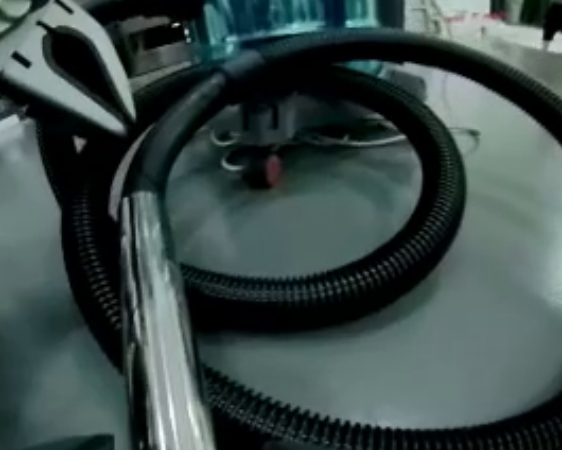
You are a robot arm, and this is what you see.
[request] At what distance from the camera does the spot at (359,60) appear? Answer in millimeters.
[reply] about 372 mm
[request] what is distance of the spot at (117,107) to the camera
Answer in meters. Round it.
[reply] about 0.24 m
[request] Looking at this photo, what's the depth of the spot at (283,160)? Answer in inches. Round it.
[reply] about 20 in
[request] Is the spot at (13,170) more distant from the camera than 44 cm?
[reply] yep
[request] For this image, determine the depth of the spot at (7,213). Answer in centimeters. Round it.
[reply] about 51 cm
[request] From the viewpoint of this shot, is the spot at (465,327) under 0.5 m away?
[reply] yep
